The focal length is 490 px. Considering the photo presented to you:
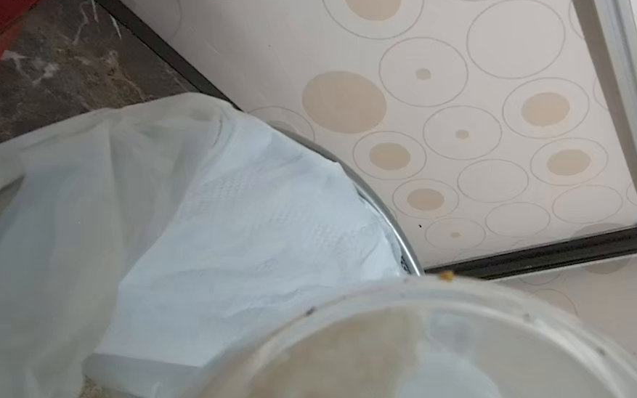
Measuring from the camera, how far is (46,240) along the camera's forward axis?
11.6 cm

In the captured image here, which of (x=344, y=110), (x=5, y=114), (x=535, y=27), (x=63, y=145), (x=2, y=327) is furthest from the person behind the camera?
(x=344, y=110)

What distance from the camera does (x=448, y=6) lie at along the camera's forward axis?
46.4 cm

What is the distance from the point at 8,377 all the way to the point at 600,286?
2.671 feet

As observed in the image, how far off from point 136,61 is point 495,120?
0.402 meters

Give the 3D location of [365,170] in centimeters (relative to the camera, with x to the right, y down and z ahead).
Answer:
(7.3, -4.0, 71.1)

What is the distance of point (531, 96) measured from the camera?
53.7 centimetres

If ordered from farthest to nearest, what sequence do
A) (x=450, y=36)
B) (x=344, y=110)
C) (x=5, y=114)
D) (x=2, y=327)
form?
(x=344, y=110)
(x=450, y=36)
(x=5, y=114)
(x=2, y=327)

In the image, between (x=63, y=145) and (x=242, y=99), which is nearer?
(x=63, y=145)

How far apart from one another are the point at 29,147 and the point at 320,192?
0.379ft

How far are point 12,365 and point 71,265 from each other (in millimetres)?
19

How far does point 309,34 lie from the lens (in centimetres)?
53.2

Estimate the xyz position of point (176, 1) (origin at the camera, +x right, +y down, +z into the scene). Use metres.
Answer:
(-0.141, -0.192, 0.528)

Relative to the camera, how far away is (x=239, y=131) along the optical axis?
0.172 m

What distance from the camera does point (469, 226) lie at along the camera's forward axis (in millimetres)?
785

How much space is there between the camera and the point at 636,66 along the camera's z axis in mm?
429

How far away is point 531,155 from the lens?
24.35 inches

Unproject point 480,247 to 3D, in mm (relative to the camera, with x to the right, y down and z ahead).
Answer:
(291, 81, 837)

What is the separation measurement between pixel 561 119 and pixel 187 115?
52.9 cm

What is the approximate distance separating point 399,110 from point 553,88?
190mm

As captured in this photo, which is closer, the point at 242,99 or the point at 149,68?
the point at 149,68

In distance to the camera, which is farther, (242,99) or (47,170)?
(242,99)

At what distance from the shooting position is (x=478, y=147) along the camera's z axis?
62.8cm
